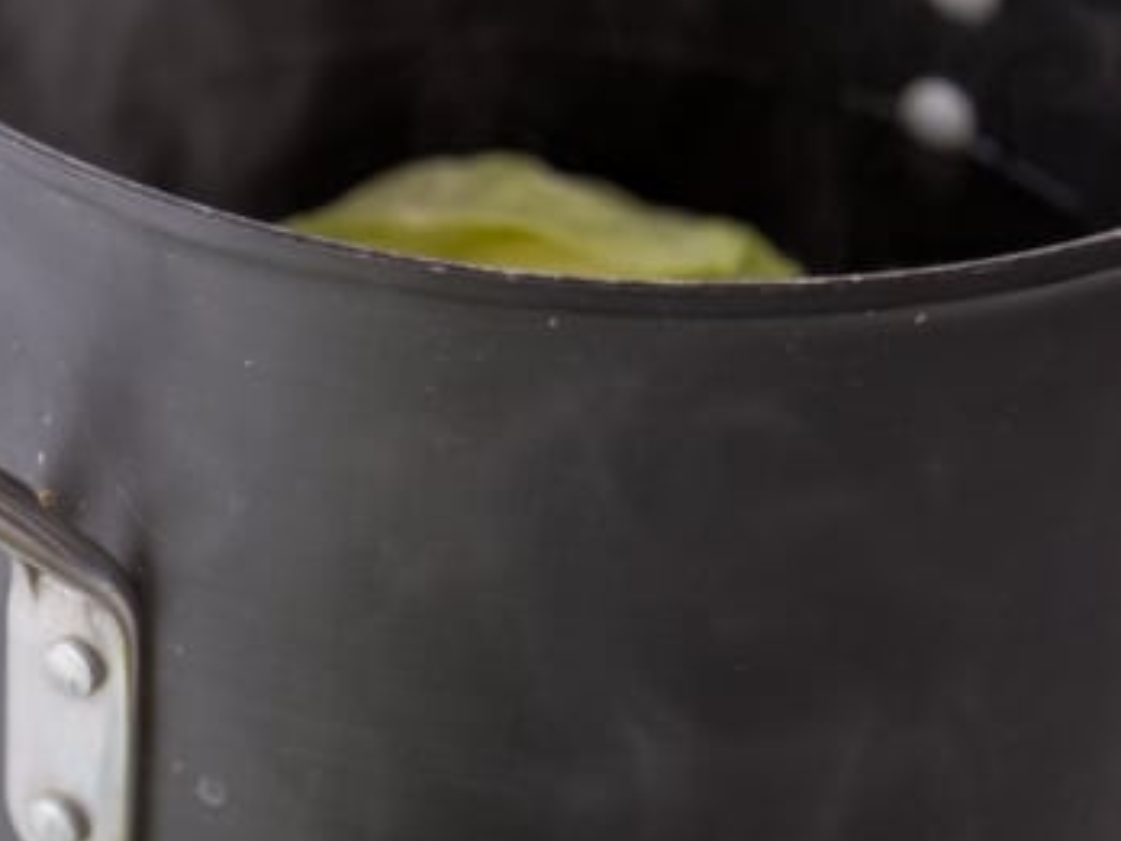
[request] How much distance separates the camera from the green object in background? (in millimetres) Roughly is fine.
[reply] 923
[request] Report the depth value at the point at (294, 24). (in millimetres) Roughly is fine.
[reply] 954
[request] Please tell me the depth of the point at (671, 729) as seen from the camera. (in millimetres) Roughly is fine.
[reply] 733
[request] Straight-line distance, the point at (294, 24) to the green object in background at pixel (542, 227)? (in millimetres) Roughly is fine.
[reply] 68
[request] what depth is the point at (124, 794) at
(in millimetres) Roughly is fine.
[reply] 764
